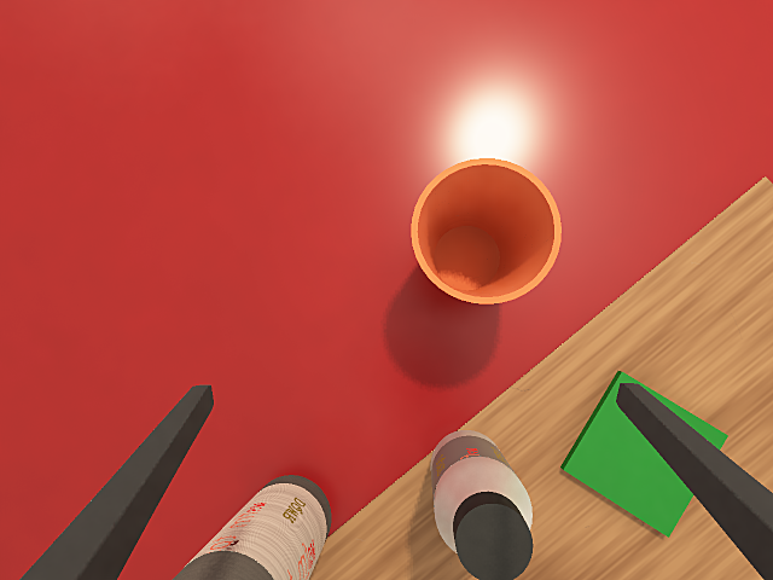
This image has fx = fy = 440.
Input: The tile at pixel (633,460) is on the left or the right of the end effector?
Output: right
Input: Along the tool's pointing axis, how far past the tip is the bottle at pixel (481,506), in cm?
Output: 4.4
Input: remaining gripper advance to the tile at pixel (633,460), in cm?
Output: 11.3
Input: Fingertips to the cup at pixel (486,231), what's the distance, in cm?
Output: 19.1
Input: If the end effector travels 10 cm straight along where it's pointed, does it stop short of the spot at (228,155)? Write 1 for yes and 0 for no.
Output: 1
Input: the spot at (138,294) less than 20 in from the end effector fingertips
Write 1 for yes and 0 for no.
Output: 1
